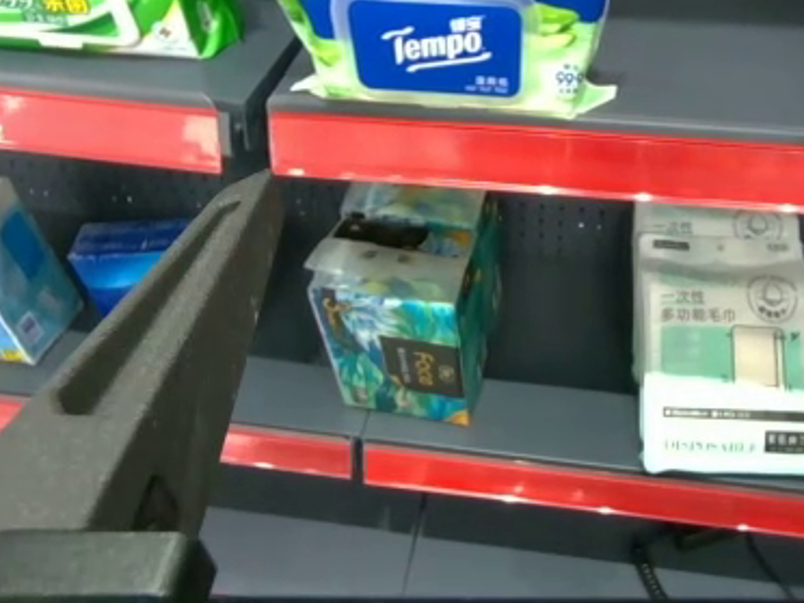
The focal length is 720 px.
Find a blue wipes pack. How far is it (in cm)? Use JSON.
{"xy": [446, 16], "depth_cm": 38.0}
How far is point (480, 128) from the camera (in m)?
0.421
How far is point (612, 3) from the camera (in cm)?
54.1
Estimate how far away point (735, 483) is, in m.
0.663
